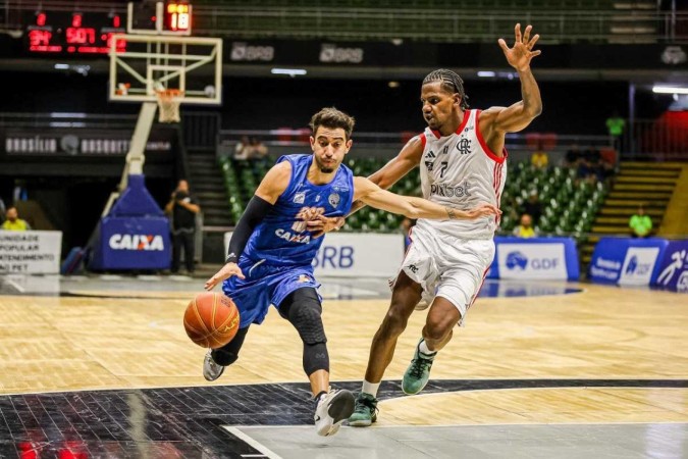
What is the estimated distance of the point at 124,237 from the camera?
78.2ft

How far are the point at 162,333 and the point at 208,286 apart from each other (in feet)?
21.4

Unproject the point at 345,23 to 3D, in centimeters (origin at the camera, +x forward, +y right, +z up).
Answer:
(3466, 3, 646)

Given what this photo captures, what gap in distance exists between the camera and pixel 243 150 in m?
32.2

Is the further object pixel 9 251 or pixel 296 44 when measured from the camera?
pixel 296 44

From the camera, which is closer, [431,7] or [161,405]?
[161,405]

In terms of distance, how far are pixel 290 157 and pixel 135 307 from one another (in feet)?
32.3

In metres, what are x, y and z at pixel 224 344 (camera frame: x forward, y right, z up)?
(6.80, -0.74, -0.71)

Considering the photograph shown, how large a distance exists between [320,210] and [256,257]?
20.2 inches

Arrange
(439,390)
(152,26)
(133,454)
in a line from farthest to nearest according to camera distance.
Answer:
(152,26)
(439,390)
(133,454)

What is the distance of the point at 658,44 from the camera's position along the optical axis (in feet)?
108

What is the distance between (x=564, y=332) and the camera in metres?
13.8

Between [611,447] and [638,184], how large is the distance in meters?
27.8

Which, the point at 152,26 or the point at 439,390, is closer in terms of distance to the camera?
the point at 439,390

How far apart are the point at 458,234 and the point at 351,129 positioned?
1.12 m

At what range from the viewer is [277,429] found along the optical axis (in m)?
6.76

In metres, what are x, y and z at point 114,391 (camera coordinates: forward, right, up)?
(8.22, -1.71, -1.21)

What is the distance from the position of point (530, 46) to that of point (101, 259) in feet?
59.7

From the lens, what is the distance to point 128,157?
81.4 ft

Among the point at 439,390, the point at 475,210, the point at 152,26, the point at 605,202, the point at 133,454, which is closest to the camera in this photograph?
the point at 133,454

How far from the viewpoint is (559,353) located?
452 inches

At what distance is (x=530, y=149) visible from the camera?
111 ft

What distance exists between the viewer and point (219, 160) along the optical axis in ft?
107
